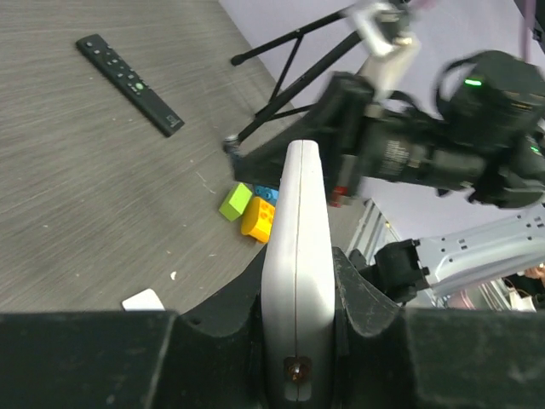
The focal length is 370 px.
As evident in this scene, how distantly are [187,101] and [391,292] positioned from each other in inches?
16.81

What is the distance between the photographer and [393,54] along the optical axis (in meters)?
0.267

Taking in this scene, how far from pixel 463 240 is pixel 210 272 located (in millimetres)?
359

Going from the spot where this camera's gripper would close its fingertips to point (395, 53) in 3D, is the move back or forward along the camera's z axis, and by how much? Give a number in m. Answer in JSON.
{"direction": "forward", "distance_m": 0.118}

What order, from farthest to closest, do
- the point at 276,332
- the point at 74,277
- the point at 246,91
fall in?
the point at 246,91 > the point at 74,277 > the point at 276,332

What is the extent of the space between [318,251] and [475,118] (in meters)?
0.232

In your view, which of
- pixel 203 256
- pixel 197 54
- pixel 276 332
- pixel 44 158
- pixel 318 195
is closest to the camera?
pixel 276 332

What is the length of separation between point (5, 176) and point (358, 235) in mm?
595

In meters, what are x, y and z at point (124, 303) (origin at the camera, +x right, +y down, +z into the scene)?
(-0.141, 0.096, 0.368)

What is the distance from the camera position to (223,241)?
0.497 m

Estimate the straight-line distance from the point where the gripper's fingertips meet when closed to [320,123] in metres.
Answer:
0.163

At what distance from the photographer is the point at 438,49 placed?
0.690 m

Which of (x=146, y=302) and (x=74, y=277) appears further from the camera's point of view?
(x=146, y=302)

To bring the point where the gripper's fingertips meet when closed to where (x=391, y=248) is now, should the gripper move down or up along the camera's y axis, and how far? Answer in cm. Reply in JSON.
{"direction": "down", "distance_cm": 5.0}

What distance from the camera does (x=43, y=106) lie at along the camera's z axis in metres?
0.407

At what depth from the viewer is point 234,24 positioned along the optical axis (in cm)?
79.8

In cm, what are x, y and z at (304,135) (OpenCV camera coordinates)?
(2.6, -5.5, 29.5)

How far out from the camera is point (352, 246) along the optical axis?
729 millimetres

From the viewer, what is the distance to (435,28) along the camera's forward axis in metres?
0.679

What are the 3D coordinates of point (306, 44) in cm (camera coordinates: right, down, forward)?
(7.5, -34.0, 77.8)

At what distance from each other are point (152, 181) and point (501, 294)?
1295 mm

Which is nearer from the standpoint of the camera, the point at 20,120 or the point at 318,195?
the point at 318,195

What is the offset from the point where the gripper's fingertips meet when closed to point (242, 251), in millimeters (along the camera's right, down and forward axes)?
(-51, 46, 362)

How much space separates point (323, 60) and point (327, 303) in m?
0.509

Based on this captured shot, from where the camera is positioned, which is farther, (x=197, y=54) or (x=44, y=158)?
(x=197, y=54)

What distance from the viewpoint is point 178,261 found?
0.435m

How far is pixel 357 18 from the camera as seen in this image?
0.854 feet
